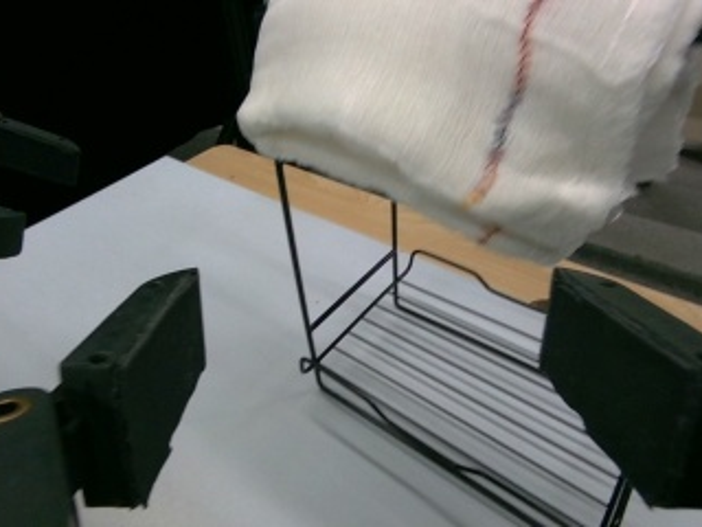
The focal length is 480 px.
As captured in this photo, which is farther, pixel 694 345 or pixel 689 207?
pixel 689 207

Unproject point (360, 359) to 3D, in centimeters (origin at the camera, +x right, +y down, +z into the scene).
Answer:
(0.7, 7.6, 38.3)

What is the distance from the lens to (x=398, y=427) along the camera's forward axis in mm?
334

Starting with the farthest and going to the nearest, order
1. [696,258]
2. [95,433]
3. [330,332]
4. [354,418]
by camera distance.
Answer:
[696,258], [330,332], [354,418], [95,433]

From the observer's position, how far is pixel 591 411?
9.0 cm

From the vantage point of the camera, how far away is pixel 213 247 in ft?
1.674

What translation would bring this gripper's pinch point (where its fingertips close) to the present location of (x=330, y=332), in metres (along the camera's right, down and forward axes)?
(-0.022, 0.052, 0.294)

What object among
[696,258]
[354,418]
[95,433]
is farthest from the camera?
[696,258]

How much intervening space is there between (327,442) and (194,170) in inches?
17.77

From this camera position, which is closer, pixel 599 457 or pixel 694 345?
pixel 694 345

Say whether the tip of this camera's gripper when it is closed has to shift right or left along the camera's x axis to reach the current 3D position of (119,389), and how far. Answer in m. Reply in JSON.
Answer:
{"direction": "left", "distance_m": 0.036}

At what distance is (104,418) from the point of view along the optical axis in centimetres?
6.5

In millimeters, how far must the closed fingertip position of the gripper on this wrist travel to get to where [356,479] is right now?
237

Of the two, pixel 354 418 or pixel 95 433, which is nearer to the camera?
pixel 95 433

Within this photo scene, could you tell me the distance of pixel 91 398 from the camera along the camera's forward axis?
2.52 inches

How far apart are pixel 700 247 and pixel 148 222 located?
4.816ft

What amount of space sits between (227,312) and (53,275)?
0.698 feet

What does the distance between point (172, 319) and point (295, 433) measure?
278 millimetres

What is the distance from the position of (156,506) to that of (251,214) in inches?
13.08

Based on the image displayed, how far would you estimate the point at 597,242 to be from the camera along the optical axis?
1.424 metres

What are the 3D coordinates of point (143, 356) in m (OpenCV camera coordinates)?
(-0.031, 0.014, 0.070)

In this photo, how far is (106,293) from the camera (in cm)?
46.3

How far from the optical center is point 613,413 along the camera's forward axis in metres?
0.085

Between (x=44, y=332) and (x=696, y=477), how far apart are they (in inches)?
19.21

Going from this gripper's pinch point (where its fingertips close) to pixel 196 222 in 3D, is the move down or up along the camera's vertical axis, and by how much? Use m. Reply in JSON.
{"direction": "up", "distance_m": 0.054}

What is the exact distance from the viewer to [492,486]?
301 millimetres

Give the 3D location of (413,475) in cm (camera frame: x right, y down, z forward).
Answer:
(4.0, 13.7, 31.0)
